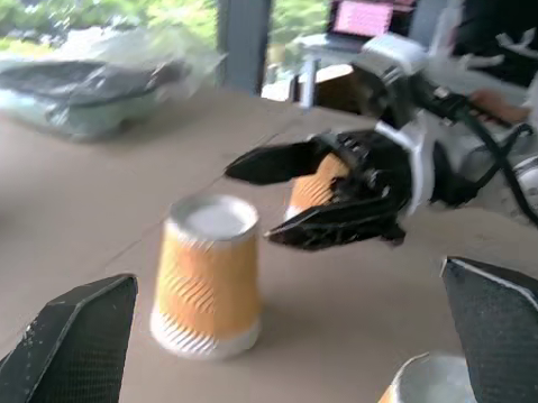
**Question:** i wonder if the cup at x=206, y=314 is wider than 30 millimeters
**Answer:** yes

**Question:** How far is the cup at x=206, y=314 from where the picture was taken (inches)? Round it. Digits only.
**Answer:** 10

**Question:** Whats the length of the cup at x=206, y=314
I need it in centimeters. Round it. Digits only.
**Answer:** 10

